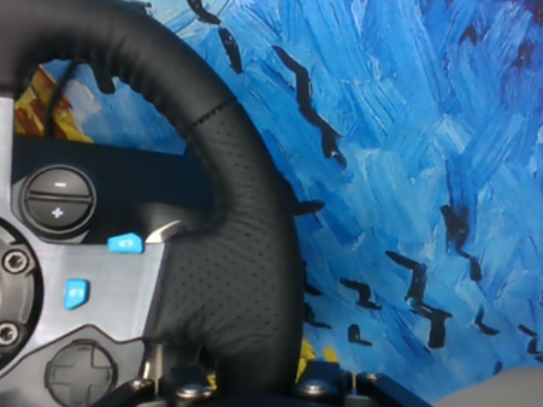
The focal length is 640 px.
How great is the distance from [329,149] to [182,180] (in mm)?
110

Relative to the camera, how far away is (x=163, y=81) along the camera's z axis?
0.258 metres

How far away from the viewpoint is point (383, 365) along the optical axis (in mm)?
533

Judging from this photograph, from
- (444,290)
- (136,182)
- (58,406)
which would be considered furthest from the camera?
(444,290)

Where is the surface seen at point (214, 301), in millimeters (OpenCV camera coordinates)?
(-22, 38, 249)

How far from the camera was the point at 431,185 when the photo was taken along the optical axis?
0.432 m

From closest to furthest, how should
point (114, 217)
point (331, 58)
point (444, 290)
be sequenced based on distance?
point (114, 217)
point (331, 58)
point (444, 290)

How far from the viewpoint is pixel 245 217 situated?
0.254m

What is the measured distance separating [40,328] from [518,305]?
38.5 cm

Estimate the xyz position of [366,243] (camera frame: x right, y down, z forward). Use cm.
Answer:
(6.7, 2.8, 45.5)

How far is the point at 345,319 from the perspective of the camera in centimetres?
49.8

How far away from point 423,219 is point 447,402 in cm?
28.0

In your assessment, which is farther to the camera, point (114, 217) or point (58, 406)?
point (114, 217)

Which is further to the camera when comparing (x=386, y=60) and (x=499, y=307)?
(x=499, y=307)

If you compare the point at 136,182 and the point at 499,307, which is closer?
the point at 136,182

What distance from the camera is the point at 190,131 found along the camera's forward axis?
260 mm

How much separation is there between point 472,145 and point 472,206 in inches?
1.95

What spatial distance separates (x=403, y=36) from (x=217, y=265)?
0.195 m

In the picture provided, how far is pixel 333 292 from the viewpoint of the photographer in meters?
0.480

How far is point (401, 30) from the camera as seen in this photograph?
1.205ft

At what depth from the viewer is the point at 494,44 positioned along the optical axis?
37.8cm

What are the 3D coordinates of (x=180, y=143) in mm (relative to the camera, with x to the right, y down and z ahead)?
(-55, -36, 389)

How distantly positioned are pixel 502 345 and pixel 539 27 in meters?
0.271
